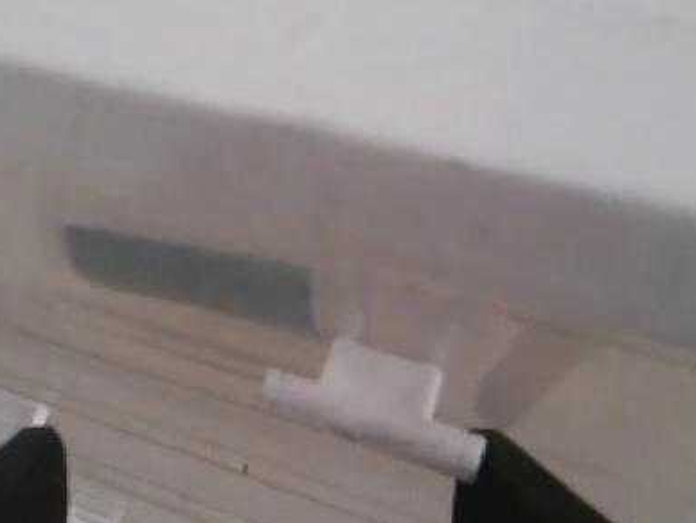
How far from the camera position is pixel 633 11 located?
0.07 m

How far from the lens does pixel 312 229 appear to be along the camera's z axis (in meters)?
0.08

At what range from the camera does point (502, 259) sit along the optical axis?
0.07 meters

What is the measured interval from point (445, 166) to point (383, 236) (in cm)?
1.1

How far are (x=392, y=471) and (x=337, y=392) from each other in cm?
4.3

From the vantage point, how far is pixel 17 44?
0.236 ft

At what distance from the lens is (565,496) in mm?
100

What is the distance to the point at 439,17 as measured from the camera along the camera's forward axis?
0.07m

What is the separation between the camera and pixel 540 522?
9.4 centimetres

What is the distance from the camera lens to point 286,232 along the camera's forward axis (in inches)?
3.05

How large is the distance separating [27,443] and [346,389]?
40mm

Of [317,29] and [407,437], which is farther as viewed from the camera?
[407,437]

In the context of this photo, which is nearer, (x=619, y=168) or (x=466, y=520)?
(x=619, y=168)

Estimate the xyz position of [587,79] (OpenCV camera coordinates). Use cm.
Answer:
(1.7, -1.3, 6.5)

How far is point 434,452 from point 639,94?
0.194ft

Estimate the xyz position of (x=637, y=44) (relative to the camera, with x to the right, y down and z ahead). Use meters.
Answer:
(0.021, -0.016, 0.066)

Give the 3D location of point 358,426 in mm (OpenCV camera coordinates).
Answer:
(1, 20, 109)

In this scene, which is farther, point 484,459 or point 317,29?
point 484,459

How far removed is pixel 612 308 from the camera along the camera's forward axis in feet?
0.23
